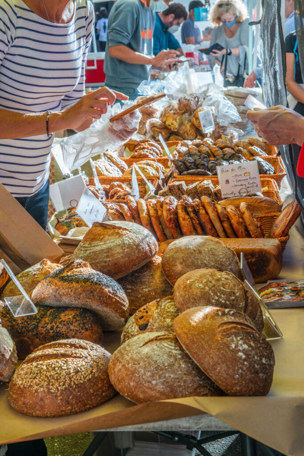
Q: Let me know the depth of the plastic bag wrapping bread at [100, 136]. I need it in feet.
A: About 7.6ft.
Q: Let me know the depth of the bakery label tag at [239, 179]. I need it in feet.
A: About 6.7ft.
Q: Let me know the depth of the oat-topped loaf at [61, 379]. I need it in feet.
A: About 4.3ft.
